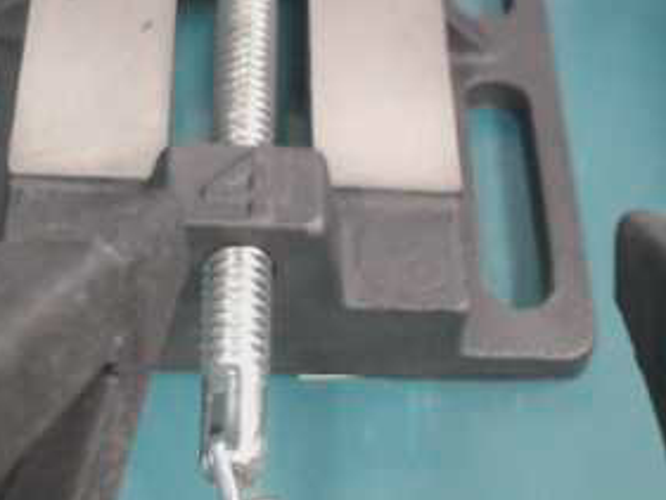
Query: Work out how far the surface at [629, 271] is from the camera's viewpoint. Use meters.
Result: The depth is 0.159 meters.
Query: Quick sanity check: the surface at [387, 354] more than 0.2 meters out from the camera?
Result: Yes
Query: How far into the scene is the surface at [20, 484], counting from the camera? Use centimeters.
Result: 13.3 centimeters or so.
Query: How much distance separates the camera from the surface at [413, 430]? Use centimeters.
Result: That's 33.7 centimeters.
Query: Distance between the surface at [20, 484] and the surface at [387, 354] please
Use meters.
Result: It comes to 0.207 meters.
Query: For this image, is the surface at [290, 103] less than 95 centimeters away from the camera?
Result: Yes
